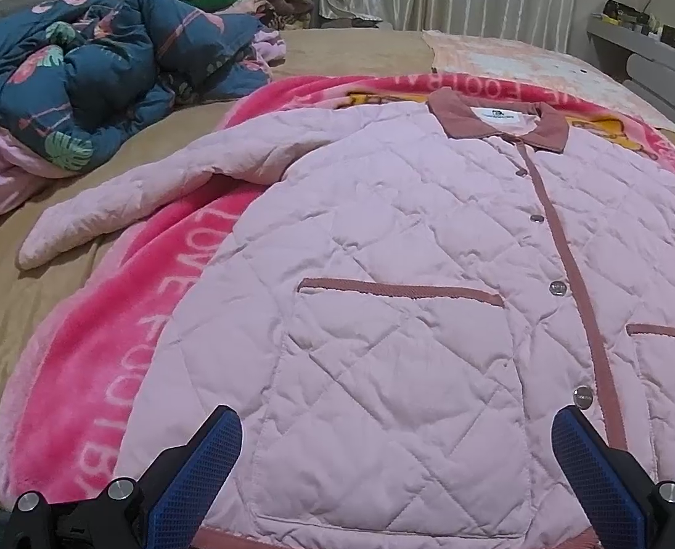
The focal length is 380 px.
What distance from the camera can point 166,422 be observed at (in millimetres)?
190

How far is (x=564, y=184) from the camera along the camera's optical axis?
0.386 metres

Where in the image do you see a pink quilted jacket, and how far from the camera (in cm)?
(420, 297), 25.1 cm

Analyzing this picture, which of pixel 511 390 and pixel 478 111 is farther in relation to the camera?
pixel 478 111

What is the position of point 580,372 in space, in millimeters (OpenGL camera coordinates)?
(155, -61, -201)

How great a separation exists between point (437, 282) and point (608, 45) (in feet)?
9.835

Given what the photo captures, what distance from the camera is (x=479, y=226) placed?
1.058 feet

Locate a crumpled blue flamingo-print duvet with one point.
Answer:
(87, 75)

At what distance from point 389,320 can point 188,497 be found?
17.7 cm

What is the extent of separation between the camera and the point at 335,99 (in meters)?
0.633

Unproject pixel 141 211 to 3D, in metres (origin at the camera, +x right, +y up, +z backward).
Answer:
(-0.238, 0.078, -0.410)

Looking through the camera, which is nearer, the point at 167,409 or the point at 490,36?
the point at 167,409

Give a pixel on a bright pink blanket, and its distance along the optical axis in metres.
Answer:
(105, 359), 0.266 metres

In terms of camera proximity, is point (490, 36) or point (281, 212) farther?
point (490, 36)

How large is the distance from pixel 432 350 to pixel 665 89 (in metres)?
2.242

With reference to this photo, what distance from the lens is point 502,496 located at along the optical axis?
155 mm

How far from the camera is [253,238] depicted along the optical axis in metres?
0.323

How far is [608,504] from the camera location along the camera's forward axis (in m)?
0.057

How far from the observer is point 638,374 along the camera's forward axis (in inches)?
7.45

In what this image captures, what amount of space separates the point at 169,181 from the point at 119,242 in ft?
0.300
